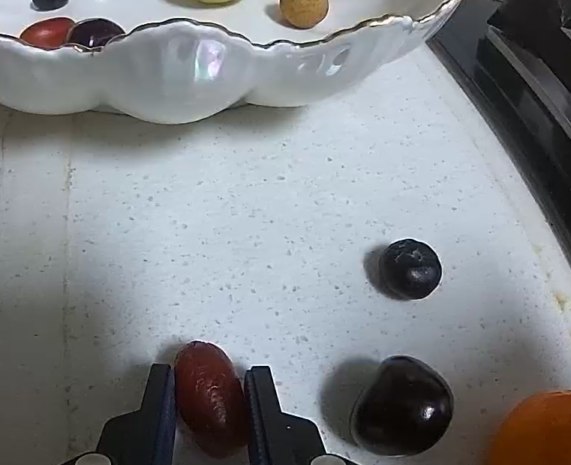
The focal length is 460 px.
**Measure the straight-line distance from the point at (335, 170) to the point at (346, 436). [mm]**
About 102 mm.

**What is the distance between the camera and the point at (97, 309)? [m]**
Estimated at 0.132 m.

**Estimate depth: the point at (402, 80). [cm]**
Roughly 23.5 cm.

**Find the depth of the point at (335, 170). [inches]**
Roughly 7.2 in from the viewpoint.

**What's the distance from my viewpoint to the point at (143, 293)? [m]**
Its depth is about 0.139 m.

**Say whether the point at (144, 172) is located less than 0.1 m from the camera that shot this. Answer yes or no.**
No.

